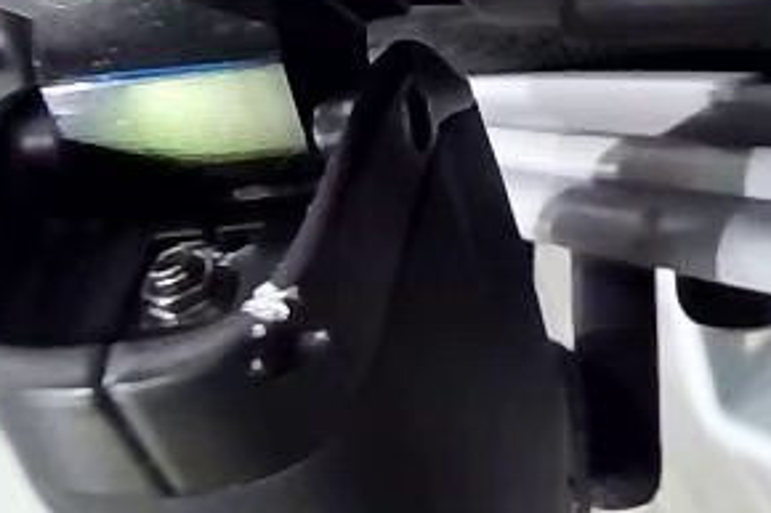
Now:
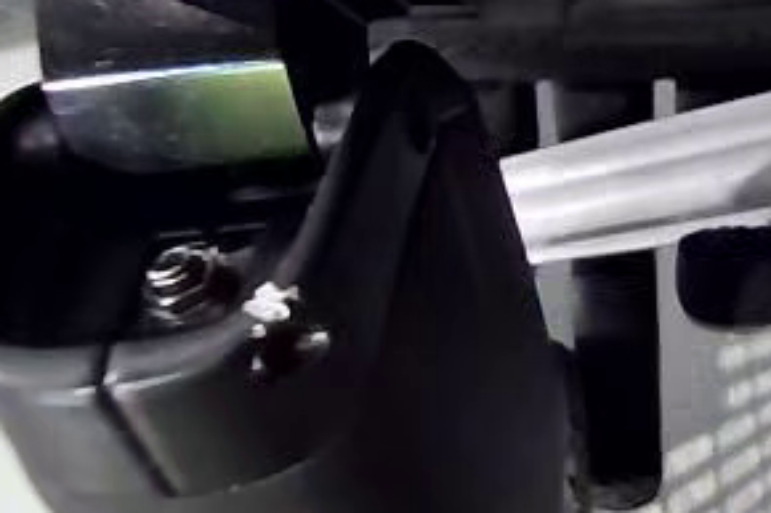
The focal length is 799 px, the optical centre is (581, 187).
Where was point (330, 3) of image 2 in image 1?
on the gripper
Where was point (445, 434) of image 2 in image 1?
on the gripper
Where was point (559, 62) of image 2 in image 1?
on the gripper
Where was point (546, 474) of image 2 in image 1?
on the gripper
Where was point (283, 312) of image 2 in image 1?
on the gripper
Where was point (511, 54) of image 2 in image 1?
on the gripper
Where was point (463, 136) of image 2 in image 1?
on the gripper
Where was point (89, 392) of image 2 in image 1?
on the gripper
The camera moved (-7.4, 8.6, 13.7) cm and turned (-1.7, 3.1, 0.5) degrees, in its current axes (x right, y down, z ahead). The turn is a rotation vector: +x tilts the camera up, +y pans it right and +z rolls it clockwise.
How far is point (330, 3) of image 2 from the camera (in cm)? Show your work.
In image 1: it moves with the camera, so can't triangulate
Estimated depth ≈ 6.5 cm
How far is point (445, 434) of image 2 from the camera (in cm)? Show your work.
In image 1: it moves with the camera, so can't triangulate
Estimated depth ≈ 6.4 cm
